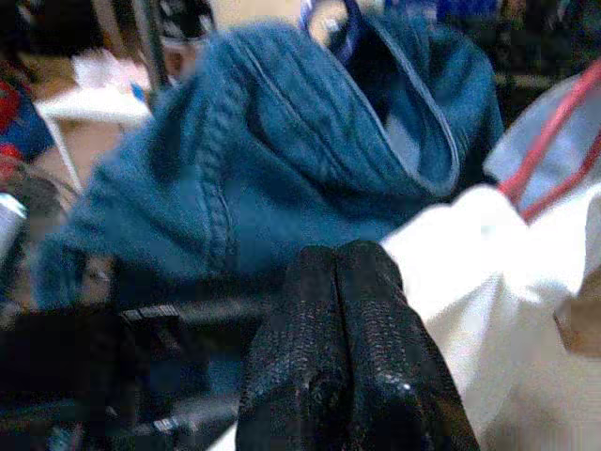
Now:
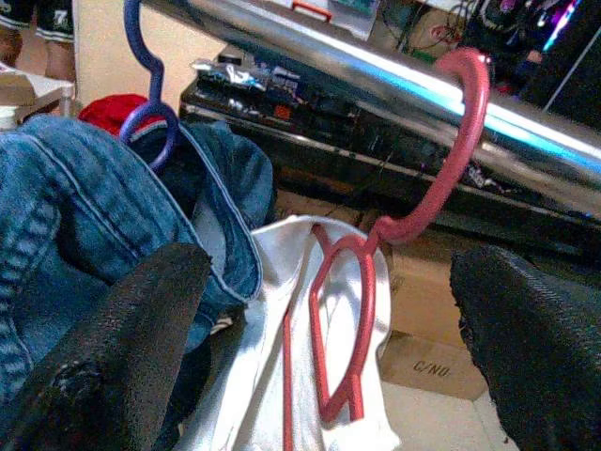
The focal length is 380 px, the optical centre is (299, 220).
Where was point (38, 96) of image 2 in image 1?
hidden
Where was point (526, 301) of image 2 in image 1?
on the gripper
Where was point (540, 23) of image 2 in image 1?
out of view
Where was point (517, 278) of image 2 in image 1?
on the gripper
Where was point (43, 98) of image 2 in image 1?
hidden
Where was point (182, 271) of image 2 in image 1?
on the gripper
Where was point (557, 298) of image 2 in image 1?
on the gripper
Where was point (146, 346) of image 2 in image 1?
on the gripper
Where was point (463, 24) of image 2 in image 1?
out of view
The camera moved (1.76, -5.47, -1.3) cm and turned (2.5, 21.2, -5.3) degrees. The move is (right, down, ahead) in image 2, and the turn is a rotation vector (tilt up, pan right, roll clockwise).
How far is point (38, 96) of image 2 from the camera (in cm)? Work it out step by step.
In image 1: hidden, so can't triangulate
Depth ≈ 95.0 cm
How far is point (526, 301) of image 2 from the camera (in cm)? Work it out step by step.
In image 1: it moves with the camera, so can't triangulate
Depth ≈ 7.5 cm
